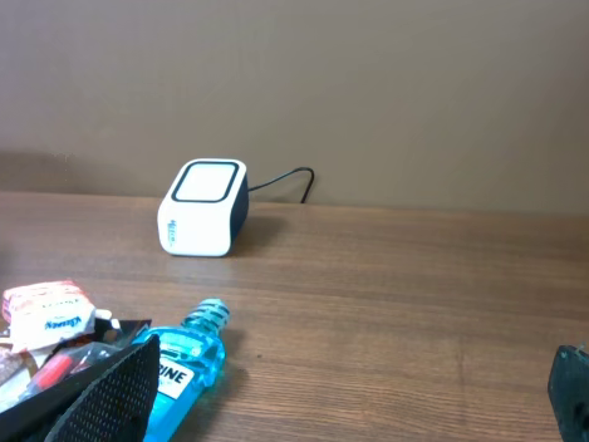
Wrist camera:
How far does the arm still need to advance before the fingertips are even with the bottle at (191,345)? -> about 16.3 cm
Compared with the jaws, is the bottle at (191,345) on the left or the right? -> left
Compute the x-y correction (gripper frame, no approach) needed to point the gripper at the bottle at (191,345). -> left: 12.3 cm and down: 14.5 cm
